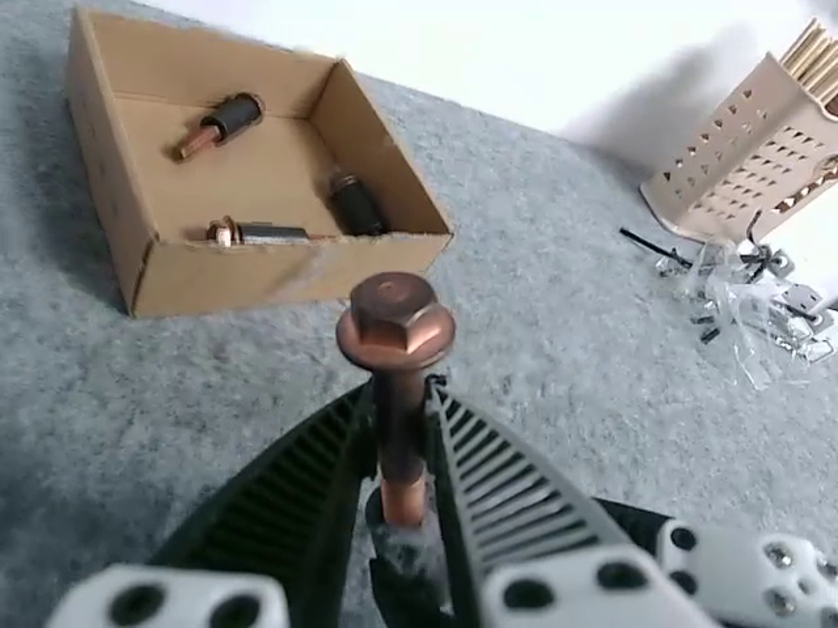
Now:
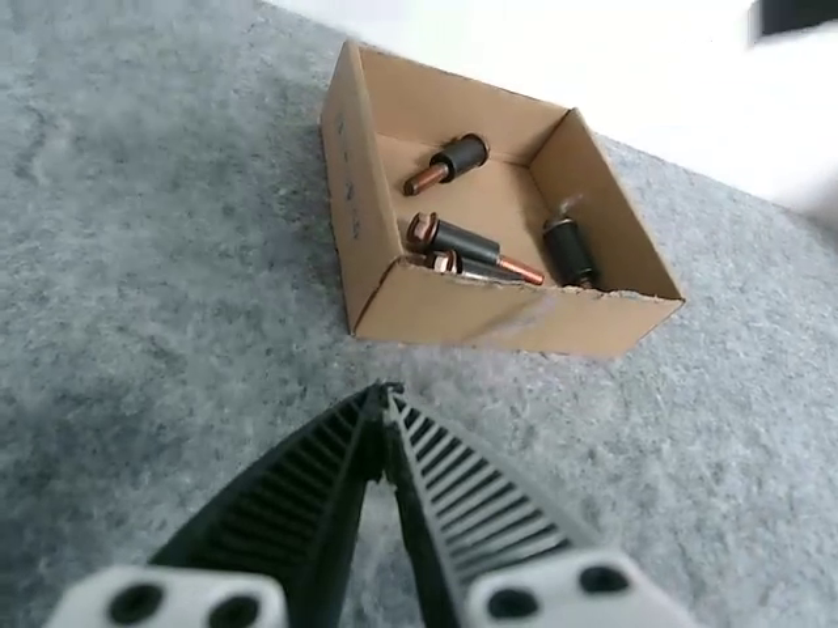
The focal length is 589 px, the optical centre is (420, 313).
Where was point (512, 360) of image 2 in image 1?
[311, 311]
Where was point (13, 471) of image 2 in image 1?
out of view
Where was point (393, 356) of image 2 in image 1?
[184, 324]
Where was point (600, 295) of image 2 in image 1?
[373, 240]
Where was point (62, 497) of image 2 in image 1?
out of view
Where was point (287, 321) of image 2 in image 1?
[59, 305]
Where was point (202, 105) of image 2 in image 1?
out of view
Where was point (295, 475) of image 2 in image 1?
on the gripper
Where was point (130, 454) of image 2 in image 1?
out of view
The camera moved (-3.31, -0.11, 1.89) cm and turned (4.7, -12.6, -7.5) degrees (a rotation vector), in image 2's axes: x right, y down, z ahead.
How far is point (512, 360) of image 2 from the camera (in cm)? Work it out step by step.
Match in image 1: (311, 311)
Lens distortion: small
With the camera's turn undone = (311, 311) rotated by (-4.7, 12.6, 7.5) degrees = (439, 353)
Disparity in x = 439 − 512 = -73 px
Pixels from centre = 439 − 420 = 19 px
Depth = (focal length × move right − pixels from centre × move ahead) / disparity = (589 × (-3.31) − 19 × 1.89) / (-73) = (-1949.59 − 35.91) / (-73) = -1985.5 / (-73) = 27.2 cm
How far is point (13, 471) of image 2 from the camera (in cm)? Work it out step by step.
Match in image 1: out of view, so can't triangulate
Depth ≈ 16.8 cm
